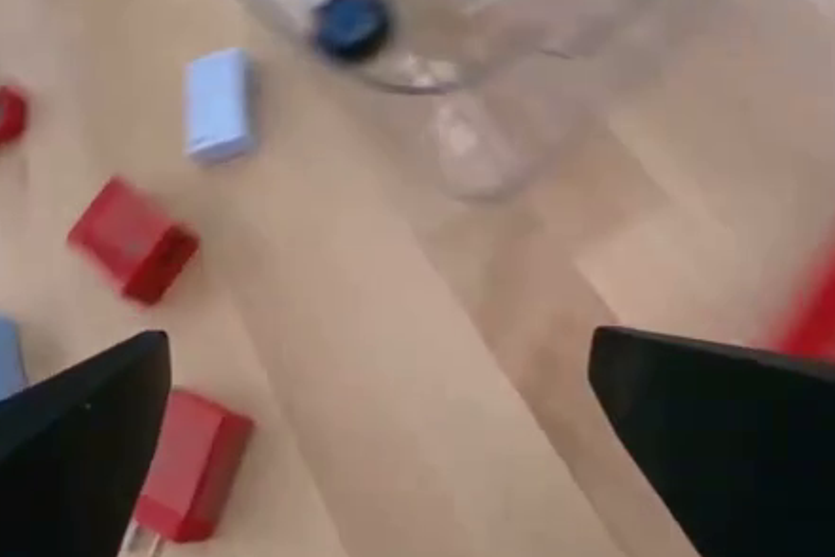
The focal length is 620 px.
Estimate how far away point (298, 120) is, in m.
0.330
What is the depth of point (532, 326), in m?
0.250
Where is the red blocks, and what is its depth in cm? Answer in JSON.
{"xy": [135, 237], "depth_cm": 30.9}
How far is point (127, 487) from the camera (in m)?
0.089
